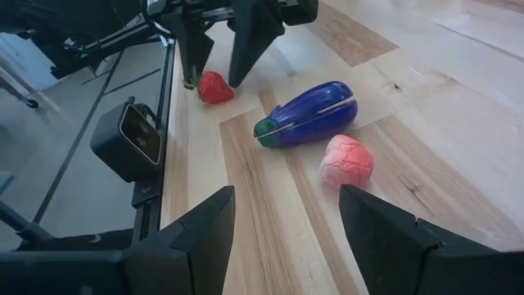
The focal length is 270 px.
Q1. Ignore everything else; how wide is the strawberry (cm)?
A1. 2.9

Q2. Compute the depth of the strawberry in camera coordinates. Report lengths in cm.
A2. 26.0

